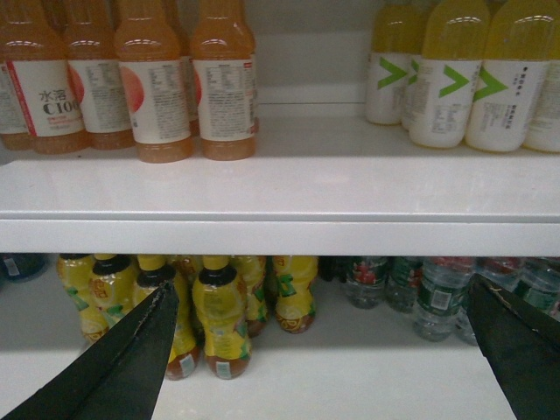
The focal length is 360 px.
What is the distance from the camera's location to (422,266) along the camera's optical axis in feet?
1.772

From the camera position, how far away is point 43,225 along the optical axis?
0.287 metres

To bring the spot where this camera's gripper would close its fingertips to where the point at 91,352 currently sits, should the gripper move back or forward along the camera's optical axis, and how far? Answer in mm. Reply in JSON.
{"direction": "back", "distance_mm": 29}

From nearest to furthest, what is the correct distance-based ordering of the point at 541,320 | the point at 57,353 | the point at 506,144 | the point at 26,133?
1. the point at 541,320
2. the point at 506,144
3. the point at 26,133
4. the point at 57,353

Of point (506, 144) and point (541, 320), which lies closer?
point (541, 320)

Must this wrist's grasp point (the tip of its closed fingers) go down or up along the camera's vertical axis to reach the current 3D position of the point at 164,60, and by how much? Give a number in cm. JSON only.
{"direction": "up", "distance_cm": 18.0}

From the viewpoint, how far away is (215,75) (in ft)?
1.160

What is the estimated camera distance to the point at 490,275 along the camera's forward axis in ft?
1.552

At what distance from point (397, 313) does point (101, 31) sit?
1.907ft

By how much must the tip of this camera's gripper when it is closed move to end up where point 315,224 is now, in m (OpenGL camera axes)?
(0.013, 0.018, -0.184)

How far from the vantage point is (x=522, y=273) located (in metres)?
0.493

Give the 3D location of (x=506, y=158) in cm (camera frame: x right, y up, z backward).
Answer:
(24.8, 6.8, -39.8)

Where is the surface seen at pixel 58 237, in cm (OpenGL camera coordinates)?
(-19.1, -1.6, -29.1)

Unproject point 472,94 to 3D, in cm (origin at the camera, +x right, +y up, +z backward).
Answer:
(20.9, 14.1, -39.5)

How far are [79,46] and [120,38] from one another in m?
0.078

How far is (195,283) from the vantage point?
1.404ft

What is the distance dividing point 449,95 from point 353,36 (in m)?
0.199

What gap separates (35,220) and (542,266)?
0.583m

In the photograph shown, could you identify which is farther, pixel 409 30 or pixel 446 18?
pixel 409 30

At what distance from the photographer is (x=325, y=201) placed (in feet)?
1.001

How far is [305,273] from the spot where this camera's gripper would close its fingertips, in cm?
40.1

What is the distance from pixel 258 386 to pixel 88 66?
1.487 feet

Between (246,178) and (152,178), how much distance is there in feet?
0.306

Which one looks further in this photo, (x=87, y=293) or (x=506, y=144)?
(x=87, y=293)

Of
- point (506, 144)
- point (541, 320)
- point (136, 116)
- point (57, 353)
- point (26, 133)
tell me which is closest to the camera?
point (541, 320)

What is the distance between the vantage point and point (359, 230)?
0.285m

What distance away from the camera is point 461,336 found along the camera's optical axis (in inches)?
21.59
